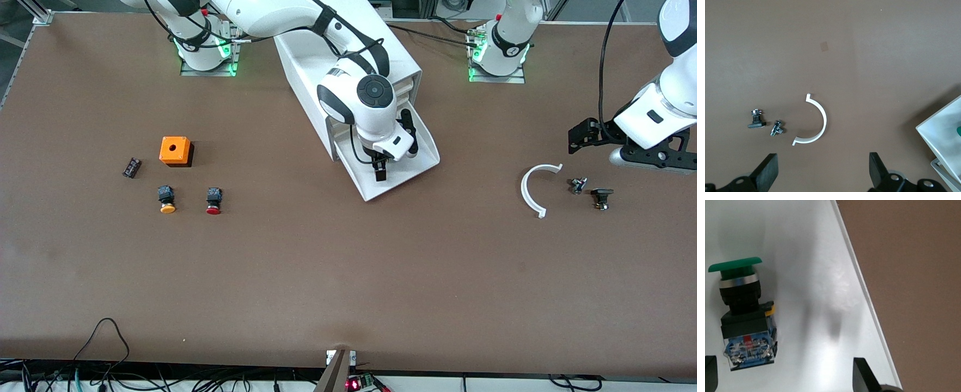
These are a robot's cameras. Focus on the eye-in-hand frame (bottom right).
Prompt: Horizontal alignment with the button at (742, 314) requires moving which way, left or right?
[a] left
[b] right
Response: [a] left

